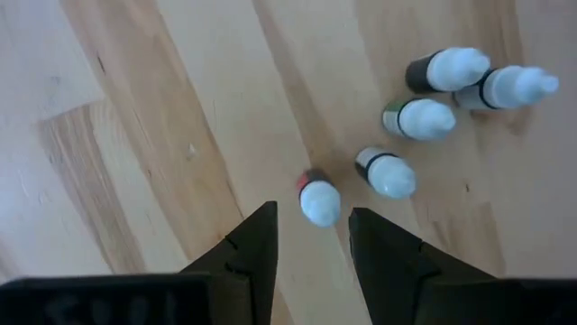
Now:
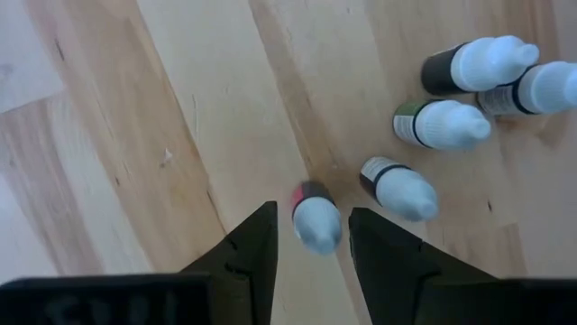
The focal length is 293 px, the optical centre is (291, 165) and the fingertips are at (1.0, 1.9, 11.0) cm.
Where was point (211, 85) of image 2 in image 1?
[228, 90]
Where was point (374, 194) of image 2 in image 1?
[367, 178]
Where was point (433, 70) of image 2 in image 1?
[413, 73]
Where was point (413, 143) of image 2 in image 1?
[398, 134]
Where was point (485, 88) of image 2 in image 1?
[454, 89]
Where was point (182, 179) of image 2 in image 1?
[204, 169]
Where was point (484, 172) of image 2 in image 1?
[462, 159]
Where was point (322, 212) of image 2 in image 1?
[324, 193]
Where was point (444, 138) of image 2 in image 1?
[421, 131]
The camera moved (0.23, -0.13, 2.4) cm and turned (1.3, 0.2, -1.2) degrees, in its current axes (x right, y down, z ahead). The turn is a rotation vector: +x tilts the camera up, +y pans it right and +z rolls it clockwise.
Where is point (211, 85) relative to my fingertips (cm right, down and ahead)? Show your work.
Same point in image 1: (228, 90)
Lens distortion: small
With the camera's turn undone = (228, 90) rotated by (-1.3, -0.2, 1.2) degrees = (229, 96)
Parallax in x = 229 - 211 = 18 px
Pixels from centre = 229 - 291 = -62 px
Depth = (focal length * move right - pixels from centre * move ahead) / parallax = (293 * 0.23 - (-62) * 2.4) / 18 = (67.39 - (-148.8)) / 18 = 216.19 / 18 = 12.0 cm
Right of the camera = (x - centre x) * depth / focal length = (211 - 291) * 12.0 / 293 = -3.3 cm
Down from the camera = (y - centre y) * depth / focal length = (85 - 165) * 12.0 / 293 = -3.3 cm
Offset = (right, down, depth) - fingertips = (-3.3, -3.3, 12.0) - (1.0, 1.9, 11.0) = (-4.3, -5.2, 1.0) cm
Between the fingers? no
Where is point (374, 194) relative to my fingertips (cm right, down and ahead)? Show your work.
Same point in image 1: (367, 178)
Lens distortion: small
With the camera's turn undone = (367, 178) rotated by (-1.3, -0.2, 1.2) degrees = (366, 186)
Parallax in x = 366 - 374 = -8 px, too small to triangulate
Depth by eye: about 11.6 cm
Right of the camera = (x - centre x) * depth / focal length = (374 - 291) * 11.6 / 293 = 3.3 cm
Down from the camera = (y - centre y) * depth / focal length = (194 - 165) * 11.6 / 293 = 1.1 cm
Offset = (right, down, depth) - fingertips = (3.3, 1.1, 11.6) - (1.0, 1.9, 11.0) = (2.3, -0.8, 0.6) cm
Between the fingers? maybe
